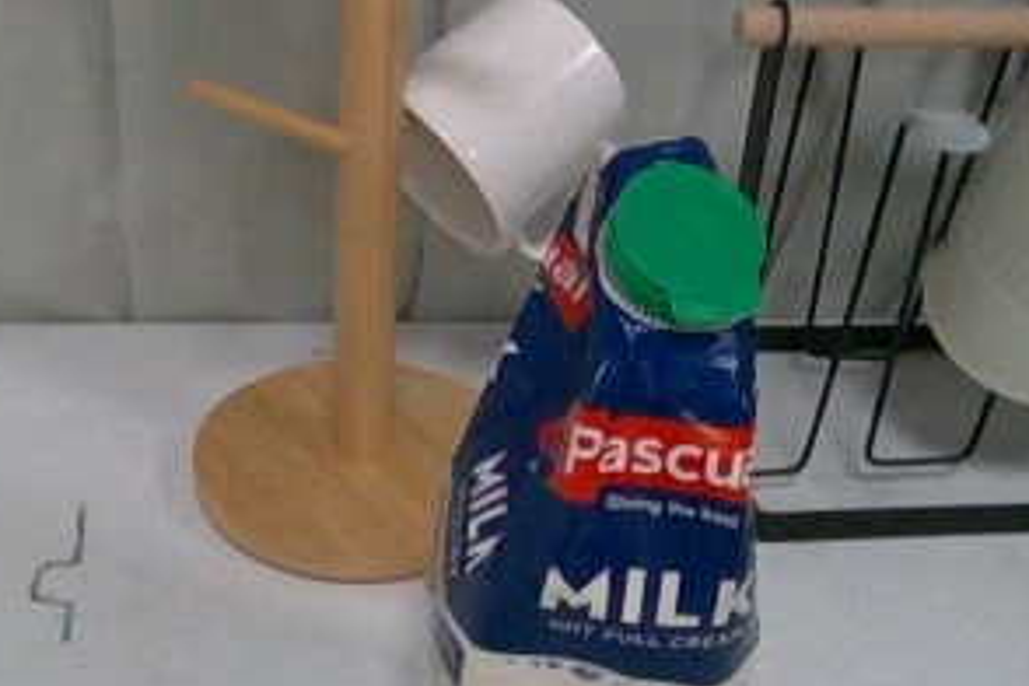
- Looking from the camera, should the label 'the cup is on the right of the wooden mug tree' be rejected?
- no
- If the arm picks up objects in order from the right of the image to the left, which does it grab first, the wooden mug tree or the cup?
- the cup
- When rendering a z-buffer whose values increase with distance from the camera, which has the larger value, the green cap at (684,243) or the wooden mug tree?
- the wooden mug tree
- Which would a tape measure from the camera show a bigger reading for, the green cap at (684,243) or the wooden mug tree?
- the wooden mug tree
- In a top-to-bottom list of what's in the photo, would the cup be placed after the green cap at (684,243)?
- no
